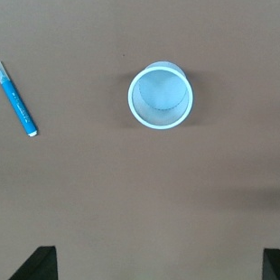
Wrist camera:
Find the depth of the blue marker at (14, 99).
The blue marker at (14, 99) appears at a camera distance of 605 mm.

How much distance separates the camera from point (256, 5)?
In this image, the depth of point (256, 5) is roughly 521 mm.

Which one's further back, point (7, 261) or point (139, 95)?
Between point (7, 261) and point (139, 95), the greater distance from the camera belongs to point (7, 261).

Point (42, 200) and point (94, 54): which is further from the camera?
Of point (42, 200) and point (94, 54), the more distant from the viewpoint is point (42, 200).

